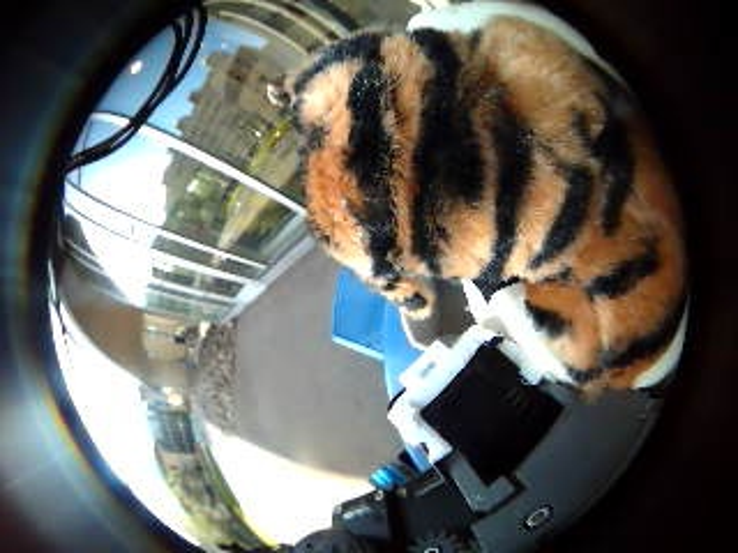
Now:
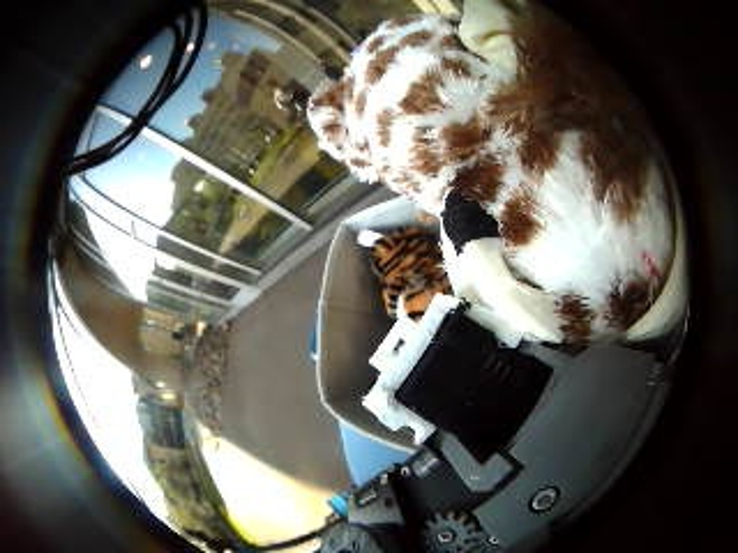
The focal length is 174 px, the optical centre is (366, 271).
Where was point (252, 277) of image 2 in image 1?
[256, 272]
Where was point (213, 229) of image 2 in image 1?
[209, 227]
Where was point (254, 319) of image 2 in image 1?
[260, 314]
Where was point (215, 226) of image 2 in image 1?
[211, 225]
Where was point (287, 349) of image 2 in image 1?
[297, 340]
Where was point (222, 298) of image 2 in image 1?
[226, 295]
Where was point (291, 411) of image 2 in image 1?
[306, 402]
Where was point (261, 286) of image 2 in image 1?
[266, 281]
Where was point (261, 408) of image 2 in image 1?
[274, 403]
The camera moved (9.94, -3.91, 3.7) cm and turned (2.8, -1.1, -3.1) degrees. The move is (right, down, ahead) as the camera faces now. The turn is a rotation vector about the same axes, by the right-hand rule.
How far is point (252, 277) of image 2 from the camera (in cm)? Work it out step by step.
Match in image 1: (256, 272)
Lens distortion: too large to triangulate
Estimated depth ≈ 228.0 cm
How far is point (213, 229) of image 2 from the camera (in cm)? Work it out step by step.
Match in image 1: (209, 227)
Lens distortion: too large to triangulate
Estimated depth ≈ 144.9 cm
